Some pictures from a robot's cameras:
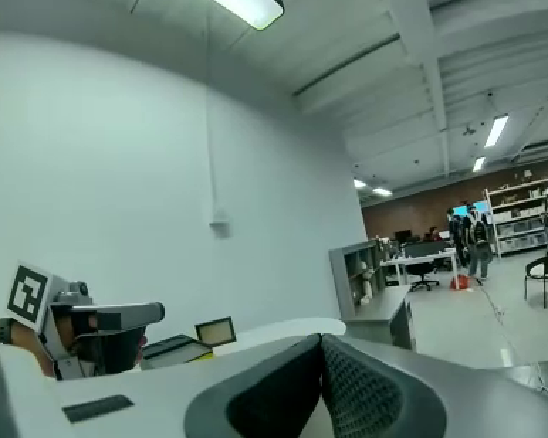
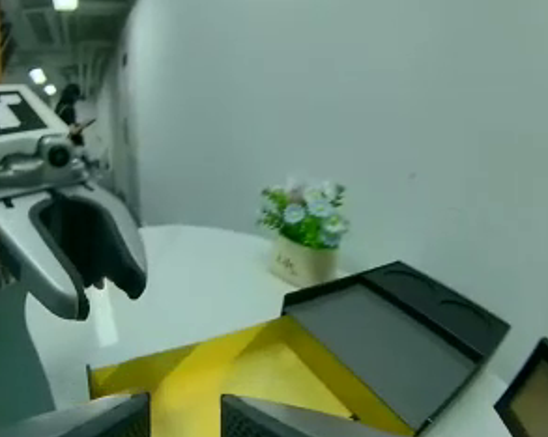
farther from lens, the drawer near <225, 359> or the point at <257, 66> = the point at <257, 66>
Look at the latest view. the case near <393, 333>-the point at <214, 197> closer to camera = the case near <393, 333>
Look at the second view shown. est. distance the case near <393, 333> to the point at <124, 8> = 3.79 m
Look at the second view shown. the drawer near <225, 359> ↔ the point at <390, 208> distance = 0.41 m
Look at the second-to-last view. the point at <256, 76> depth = 1.63 m
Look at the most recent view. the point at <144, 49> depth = 1.99 m
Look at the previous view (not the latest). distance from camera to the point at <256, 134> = 1.49 m
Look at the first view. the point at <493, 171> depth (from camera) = 3.21 m
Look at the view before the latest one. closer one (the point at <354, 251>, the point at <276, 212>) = the point at <276, 212>
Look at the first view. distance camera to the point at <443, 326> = 1.87 m
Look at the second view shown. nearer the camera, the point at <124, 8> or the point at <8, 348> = the point at <8, 348>
